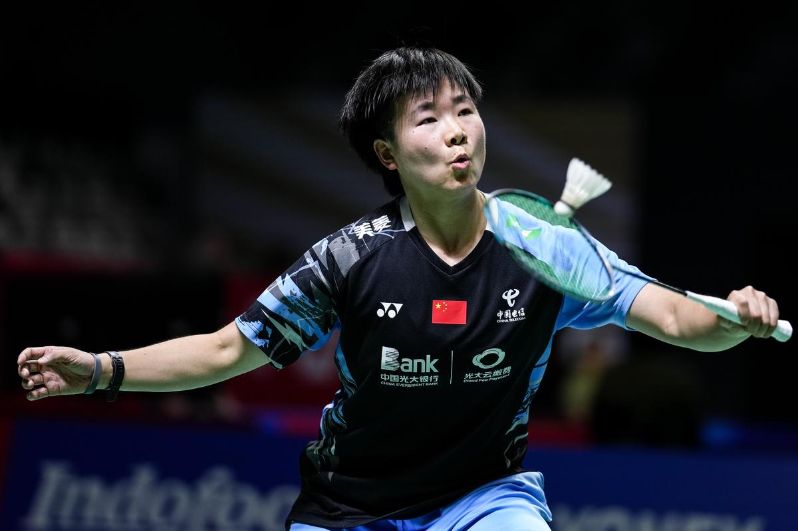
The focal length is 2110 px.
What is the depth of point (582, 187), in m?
4.805
